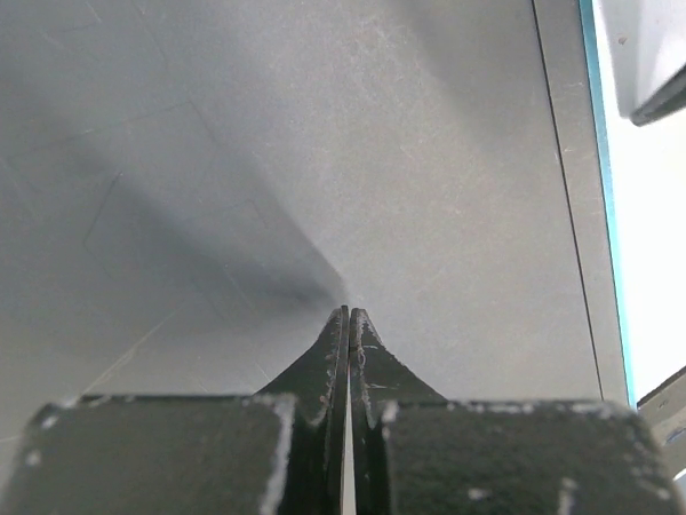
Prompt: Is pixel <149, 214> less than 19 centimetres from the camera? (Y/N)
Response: Y

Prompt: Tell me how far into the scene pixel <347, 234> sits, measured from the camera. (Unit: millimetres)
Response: 152 millimetres

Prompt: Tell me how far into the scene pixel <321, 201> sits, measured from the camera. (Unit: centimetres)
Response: 14.6 centimetres

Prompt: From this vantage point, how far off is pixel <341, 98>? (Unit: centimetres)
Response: 13.5 centimetres

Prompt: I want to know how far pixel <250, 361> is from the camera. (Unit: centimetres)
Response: 16.2 centimetres

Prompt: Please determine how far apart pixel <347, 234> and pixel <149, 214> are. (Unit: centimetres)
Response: 6.2 centimetres

